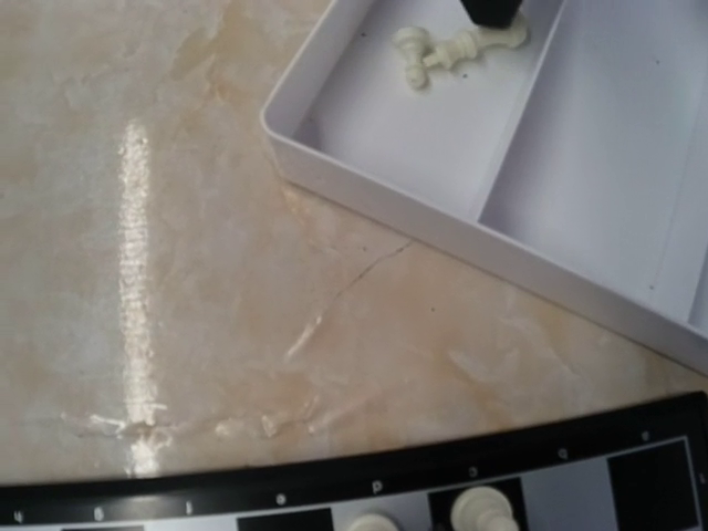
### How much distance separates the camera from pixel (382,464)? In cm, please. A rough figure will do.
18 cm

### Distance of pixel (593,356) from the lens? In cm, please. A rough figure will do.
20 cm

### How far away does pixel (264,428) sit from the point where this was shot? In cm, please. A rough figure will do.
20 cm

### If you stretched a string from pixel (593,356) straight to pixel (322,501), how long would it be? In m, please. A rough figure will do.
0.11 m

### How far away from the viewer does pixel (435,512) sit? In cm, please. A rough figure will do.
17 cm

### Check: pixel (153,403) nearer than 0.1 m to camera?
No

